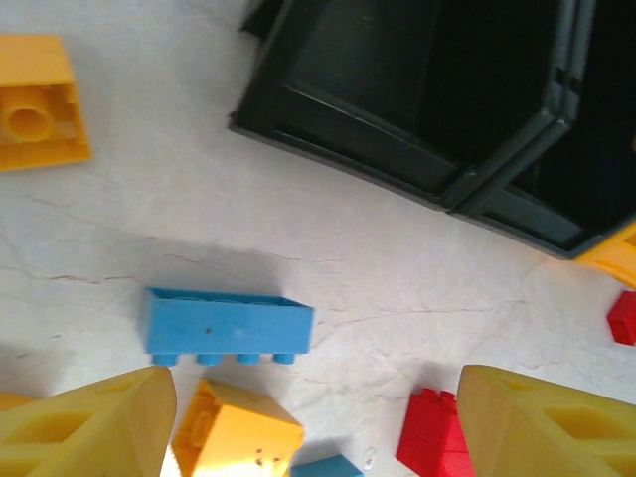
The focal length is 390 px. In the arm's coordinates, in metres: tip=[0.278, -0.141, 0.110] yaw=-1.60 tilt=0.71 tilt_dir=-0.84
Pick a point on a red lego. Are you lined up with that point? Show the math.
Red lego: pixel (431, 447)
Going straight down, the gripper lands at: (228, 338)
Gap right in the picture: about 0.116 m
Gap up in the picture: about -0.076 m
Picture right, in the arm's axes = (cos(yaw), sin(yaw)) = (cos(-1.60), sin(-1.60)) = (-0.029, -1.000)
Picture up, in the arm's axes = (-sin(yaw), cos(yaw)) = (1.000, -0.029)
Move = gap right * picture right + gap up * picture up = 0.116 * (-0.029, -1.000) + (-0.076) * (1.000, -0.029) = (-0.079, -0.114) m
New position = tip + move = (0.278, -0.141) + (-0.079, -0.114) = (0.199, -0.255) m
Distance to move = sqrt((-0.079)^2 + (-0.114)^2) = 0.139 m
Lined up (within 0.02 m)? 0.139 >= 0.02, so no
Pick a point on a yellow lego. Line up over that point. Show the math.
Yellow lego: pixel (235, 432)
Going straight down, the gripper lands at: (228, 338)
Gap right in the picture: about 0.003 m
Gap up in the picture: about -0.036 m
Picture right, in the arm's axes = (cos(yaw), sin(yaw)) = (cos(-1.60), sin(-1.60)) = (-0.029, -1.000)
Picture up, in the arm's axes = (-sin(yaw), cos(yaw)) = (1.000, -0.029)
Move = gap right * picture right + gap up * picture up = 0.003 * (-0.029, -1.000) + (-0.036) * (1.000, -0.029) = (-0.036, -0.002) m
New position = tip + move = (0.278, -0.141) + (-0.036, -0.002) = (0.242, -0.143) m
Distance to move = sqrt((-0.036)^2 + (-0.002)^2) = 0.036 m
Lined up before the move (within 0.02 m)? 0.036 >= 0.02, so no
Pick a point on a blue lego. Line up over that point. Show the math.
Blue lego: pixel (209, 325)
Going straight down, the gripper lands at: (228, 338)
Gap right in the picture: about -0.006 m
Gap up in the picture: about 0.006 m
Picture right, in the arm's axes = (cos(yaw), sin(yaw)) = (cos(-1.60), sin(-1.60)) = (-0.029, -1.000)
Picture up, in the arm's axes = (-sin(yaw), cos(yaw)) = (1.000, -0.029)
Move = gap right * picture right + gap up * picture up = -0.006 * (-0.029, -1.000) + 0.006 * (1.000, -0.029) = (0.006, 0.006) m
New position = tip + move = (0.278, -0.141) + (0.006, 0.006) = (0.284, -0.135) m
Distance to move = sqrt(0.006^2 + 0.006^2) = 0.008 m
Lined up before the move (within 0.02 m)? 0.008 < 0.02, so yes
